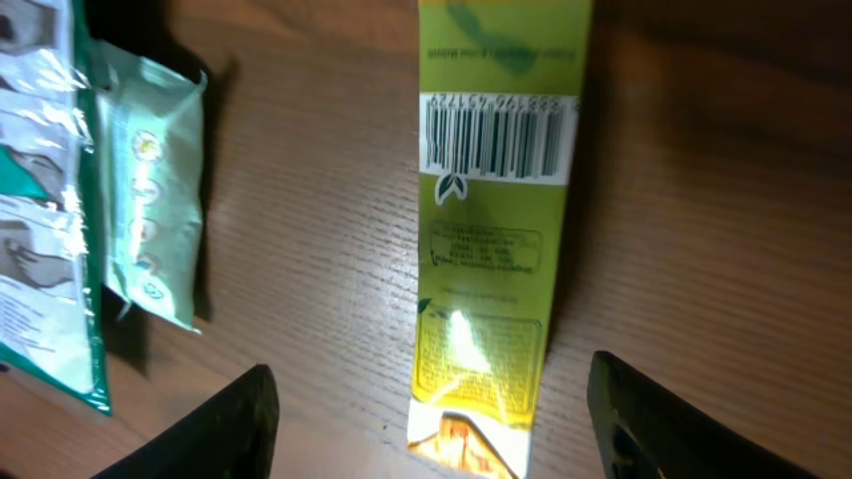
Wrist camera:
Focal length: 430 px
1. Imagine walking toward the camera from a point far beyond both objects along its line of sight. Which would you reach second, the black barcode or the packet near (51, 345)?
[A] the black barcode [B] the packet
A
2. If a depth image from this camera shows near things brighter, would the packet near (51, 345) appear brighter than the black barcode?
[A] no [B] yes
A
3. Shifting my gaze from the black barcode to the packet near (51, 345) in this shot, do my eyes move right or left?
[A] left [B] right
A
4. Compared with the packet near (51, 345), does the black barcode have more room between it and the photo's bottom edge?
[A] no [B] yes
B
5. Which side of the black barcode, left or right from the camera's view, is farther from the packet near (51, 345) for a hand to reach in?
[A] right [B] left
A
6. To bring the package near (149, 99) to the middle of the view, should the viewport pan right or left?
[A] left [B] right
A
